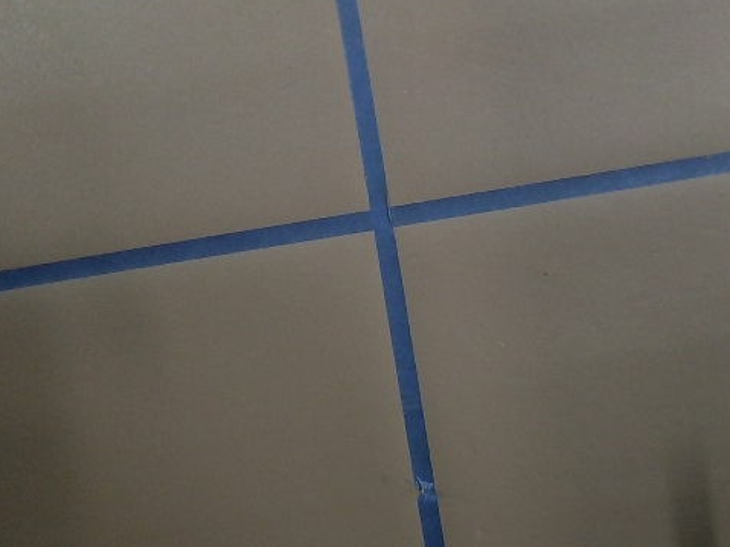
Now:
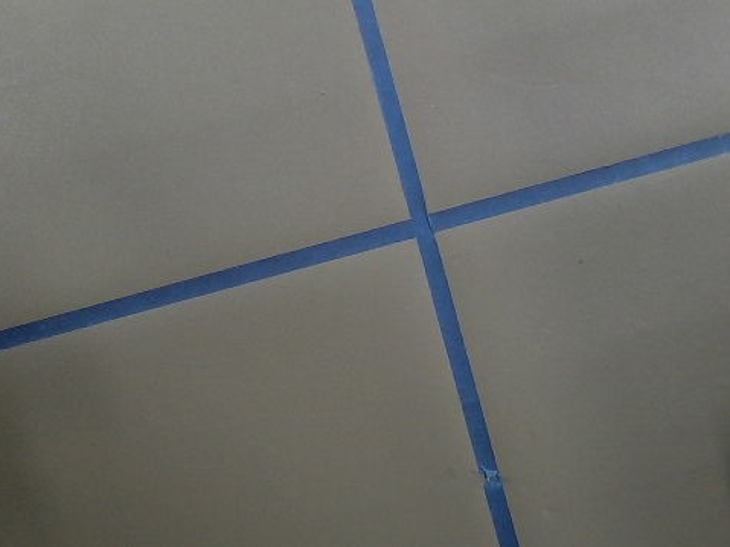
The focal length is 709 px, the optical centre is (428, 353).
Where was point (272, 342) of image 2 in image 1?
[212, 324]
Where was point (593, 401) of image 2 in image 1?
[541, 422]
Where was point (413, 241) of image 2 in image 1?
[370, 234]
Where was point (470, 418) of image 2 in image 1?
[410, 426]
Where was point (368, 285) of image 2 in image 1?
[318, 276]
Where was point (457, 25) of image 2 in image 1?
[441, 7]
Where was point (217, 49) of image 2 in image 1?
[184, 8]
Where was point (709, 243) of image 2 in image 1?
[683, 269]
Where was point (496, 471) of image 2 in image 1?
[432, 484]
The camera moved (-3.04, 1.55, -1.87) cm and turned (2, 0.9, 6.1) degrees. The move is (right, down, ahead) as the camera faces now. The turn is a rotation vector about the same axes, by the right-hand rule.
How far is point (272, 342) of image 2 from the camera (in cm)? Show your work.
Match in image 1: (212, 324)
Lens distortion: small
With the camera's turn undone = (212, 324) rotated by (-2, -0.9, -6.1) degrees = (199, 372)
Disparity in x = 199 - 272 = -73 px
Pixels from centre = 199 - 428 = -229 px
Depth = (focal length · move right - pixels from centre · move ahead) / disparity = (709 · (-3.04) - (-229) · (-1.87)) / (-73) = (-2155.36 - 428.23) / (-73) = -2583.59 / (-73) = 35.4 cm
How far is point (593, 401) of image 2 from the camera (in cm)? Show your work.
Match in image 1: (541, 422)
Lens distortion: small
With the camera's turn undone = (541, 422) rotated by (-2, -0.9, -6.1) degrees = (538, 435)
Disparity in x = 538 - 593 = -55 px
Pixels from centre = 538 - 428 = 110 px
Depth = (focal length · move right - pixels from centre · move ahead) / disparity = (709 · (-3.04) - 110 · (-1.87)) / (-55) = (-2155.36 - (-205.7)) / (-55) = -1949.66 / (-55) = 35.4 cm
